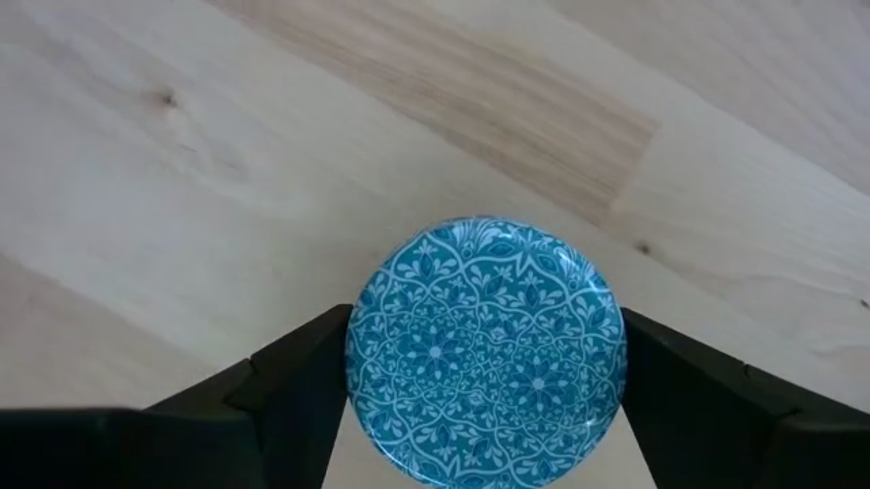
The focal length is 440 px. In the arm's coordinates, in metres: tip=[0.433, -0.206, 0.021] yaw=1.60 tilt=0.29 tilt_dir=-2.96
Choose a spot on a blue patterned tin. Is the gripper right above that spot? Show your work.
Blue patterned tin: pixel (485, 351)
Spot straight below the gripper: (479, 325)
Offset right in the image ≈ 0.000 m
Offset up in the image ≈ 0.000 m
Image right, in the arm's axes = (cos(yaw), sin(yaw)) = (cos(1.60), sin(1.60)) = (-0.029, 1.000)
Image up, in the arm's axes = (-sin(yaw), cos(yaw)) = (-1.000, -0.029)
Move = offset right × image right + offset up × image up = 0.000 × (-0.029, 1.000) + 0.000 × (-1.000, -0.029) = (0.000, 0.000) m
Goal = tip + move = (0.433, -0.206) + (0.000, 0.000) = (0.433, -0.206) m
Length of the move = √(0.000² + 0.000²) = 0.000 m
Lined up (within 0.02 m)? 0.000 < 0.02, so yes
